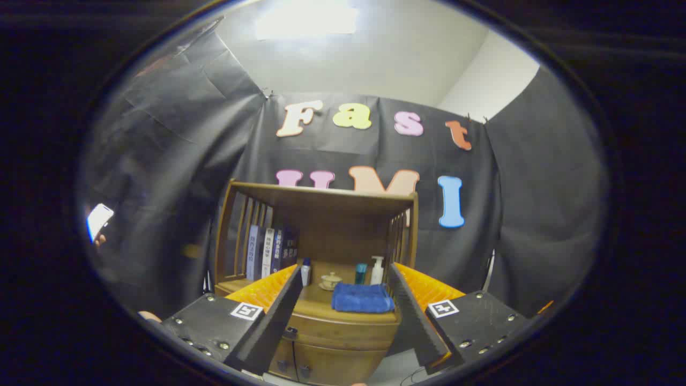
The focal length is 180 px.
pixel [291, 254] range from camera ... 66.1 centimeters.
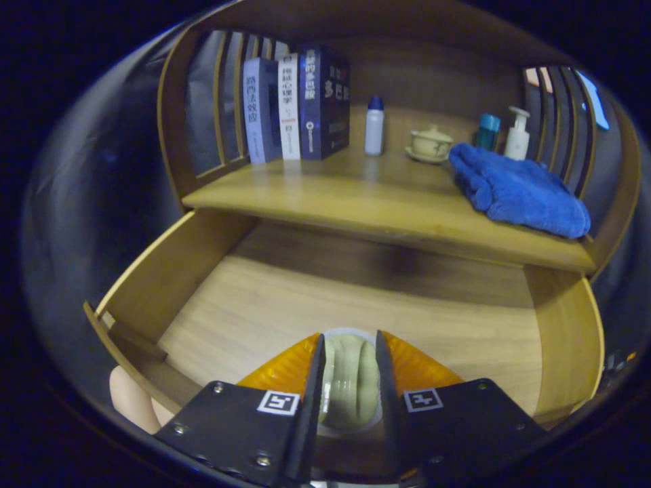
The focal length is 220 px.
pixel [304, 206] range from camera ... 22.2 centimeters.
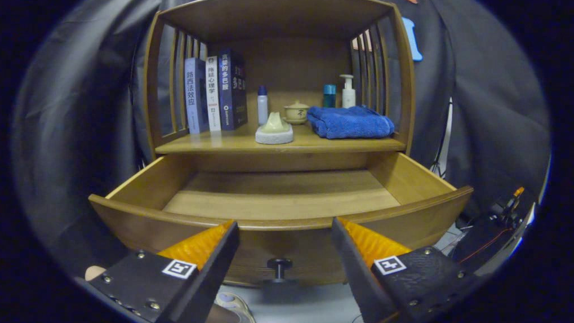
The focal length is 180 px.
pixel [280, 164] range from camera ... 47.4 centimeters.
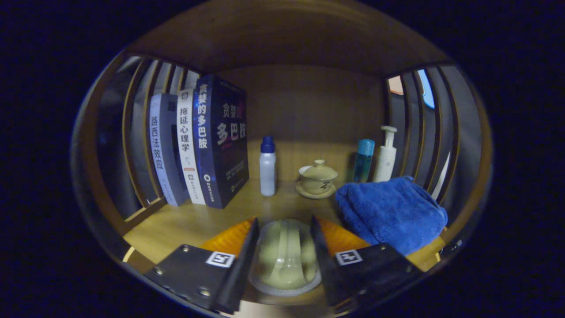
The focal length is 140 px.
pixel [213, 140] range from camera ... 20.5 centimeters.
